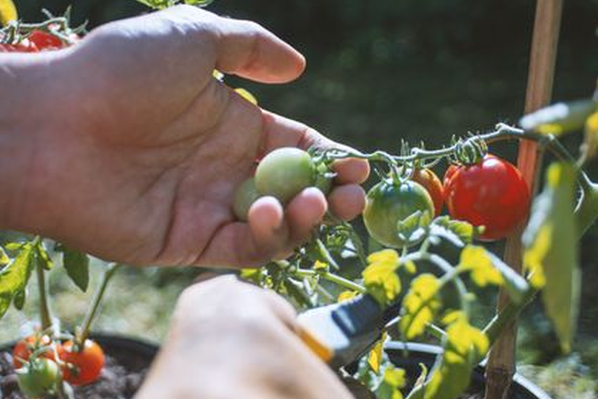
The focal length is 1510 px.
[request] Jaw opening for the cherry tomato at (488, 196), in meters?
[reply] Around 0.046 m
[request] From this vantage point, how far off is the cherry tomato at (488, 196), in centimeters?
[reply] Around 76.5 cm
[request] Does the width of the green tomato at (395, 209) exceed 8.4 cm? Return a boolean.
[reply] False
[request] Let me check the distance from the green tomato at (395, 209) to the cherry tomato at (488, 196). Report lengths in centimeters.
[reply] Around 5.0 cm
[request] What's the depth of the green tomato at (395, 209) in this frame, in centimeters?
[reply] Around 75.4 cm
